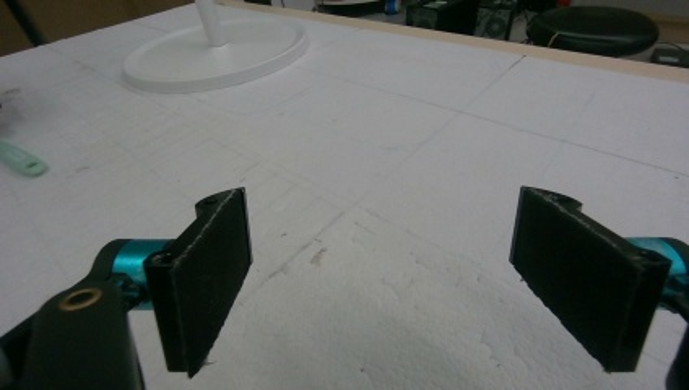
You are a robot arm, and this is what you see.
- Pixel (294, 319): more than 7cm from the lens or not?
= yes
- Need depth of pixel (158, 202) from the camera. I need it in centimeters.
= 21.5
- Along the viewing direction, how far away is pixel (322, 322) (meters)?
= 0.145
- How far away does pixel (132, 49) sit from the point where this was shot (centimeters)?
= 46.9
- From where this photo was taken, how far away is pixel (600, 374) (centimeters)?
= 12.1
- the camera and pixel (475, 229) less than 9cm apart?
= no
